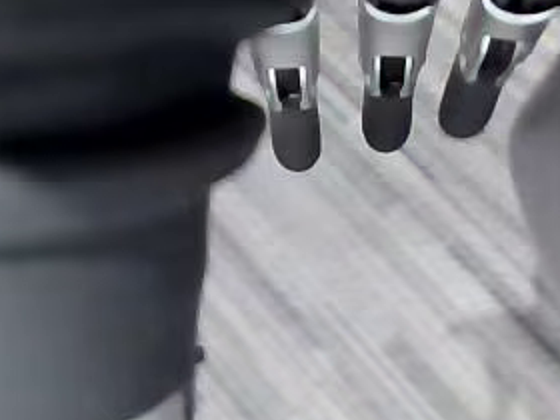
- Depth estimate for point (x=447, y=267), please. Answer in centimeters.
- 69.3 centimeters
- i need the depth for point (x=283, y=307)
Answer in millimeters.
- 799 millimeters
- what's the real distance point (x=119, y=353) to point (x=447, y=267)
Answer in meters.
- 0.666 meters
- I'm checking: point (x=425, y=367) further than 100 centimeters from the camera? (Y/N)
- N
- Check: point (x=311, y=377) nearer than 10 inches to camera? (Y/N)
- N
